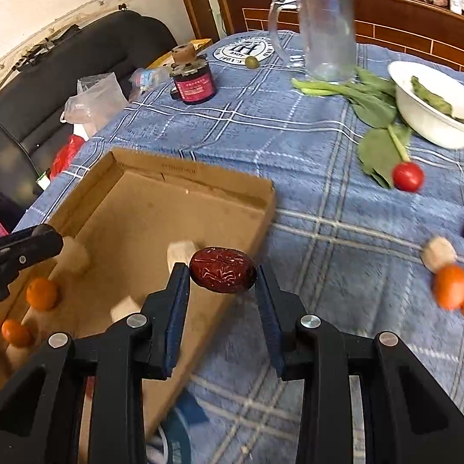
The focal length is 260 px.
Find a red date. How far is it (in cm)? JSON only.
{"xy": [222, 276], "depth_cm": 11.1}
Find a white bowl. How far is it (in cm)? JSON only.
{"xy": [439, 120], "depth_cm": 19.2}
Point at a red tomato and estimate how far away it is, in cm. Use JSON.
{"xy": [407, 177], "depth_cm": 19.3}
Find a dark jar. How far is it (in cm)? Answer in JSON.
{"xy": [192, 86], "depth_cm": 35.5}
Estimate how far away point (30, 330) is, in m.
0.202
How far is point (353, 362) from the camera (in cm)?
6.2
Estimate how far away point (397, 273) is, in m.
0.166
